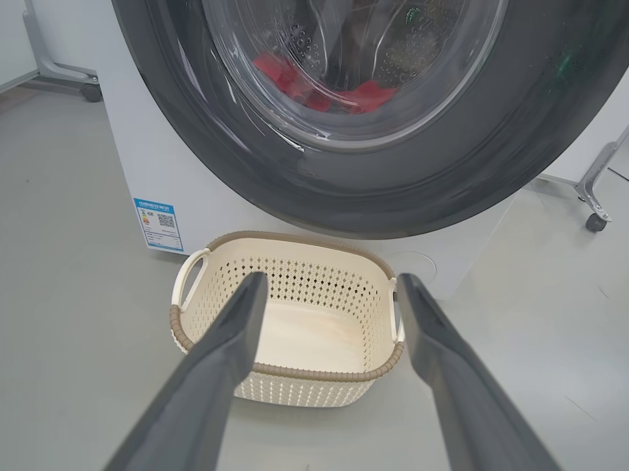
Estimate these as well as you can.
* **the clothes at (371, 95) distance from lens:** 364 millimetres.
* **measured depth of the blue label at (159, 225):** 493 millimetres.
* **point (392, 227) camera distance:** 326 millimetres.
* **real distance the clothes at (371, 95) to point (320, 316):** 306 millimetres.
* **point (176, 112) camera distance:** 326 millimetres.
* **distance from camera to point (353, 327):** 453 millimetres.
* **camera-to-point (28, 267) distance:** 468 millimetres.
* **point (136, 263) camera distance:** 517 millimetres.
